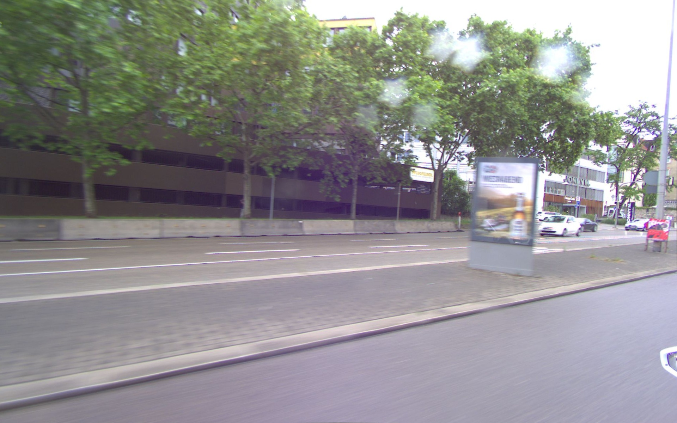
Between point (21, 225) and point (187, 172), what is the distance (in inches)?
484

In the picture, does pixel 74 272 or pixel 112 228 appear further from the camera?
pixel 112 228

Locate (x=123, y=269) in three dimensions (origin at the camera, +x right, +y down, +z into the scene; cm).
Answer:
(-437, 108, 697)

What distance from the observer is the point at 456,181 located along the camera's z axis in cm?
3938

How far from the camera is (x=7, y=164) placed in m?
20.1

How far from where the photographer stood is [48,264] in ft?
24.8

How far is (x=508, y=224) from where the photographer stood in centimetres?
814

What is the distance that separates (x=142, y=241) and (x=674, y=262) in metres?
17.8

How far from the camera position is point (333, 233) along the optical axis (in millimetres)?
18747

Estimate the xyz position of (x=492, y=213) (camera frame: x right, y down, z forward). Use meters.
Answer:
(3.60, -0.01, 8.24)

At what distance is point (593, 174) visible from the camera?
64.0 meters

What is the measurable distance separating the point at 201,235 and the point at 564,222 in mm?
23833

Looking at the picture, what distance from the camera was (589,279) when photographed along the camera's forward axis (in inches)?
306

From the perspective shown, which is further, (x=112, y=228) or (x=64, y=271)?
(x=112, y=228)

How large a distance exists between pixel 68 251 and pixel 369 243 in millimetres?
9552

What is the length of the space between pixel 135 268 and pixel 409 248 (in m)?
8.41

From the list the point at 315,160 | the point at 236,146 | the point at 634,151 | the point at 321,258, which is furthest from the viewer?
the point at 634,151

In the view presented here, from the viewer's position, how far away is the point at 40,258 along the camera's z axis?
8378 mm

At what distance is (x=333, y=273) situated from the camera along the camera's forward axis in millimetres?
6600

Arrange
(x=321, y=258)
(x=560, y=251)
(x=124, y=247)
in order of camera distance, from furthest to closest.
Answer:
1. (x=560, y=251)
2. (x=124, y=247)
3. (x=321, y=258)

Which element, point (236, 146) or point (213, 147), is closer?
point (236, 146)

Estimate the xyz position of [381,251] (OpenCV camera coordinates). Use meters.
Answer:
(1.27, 1.15, 10.90)

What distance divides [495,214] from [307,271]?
4689mm
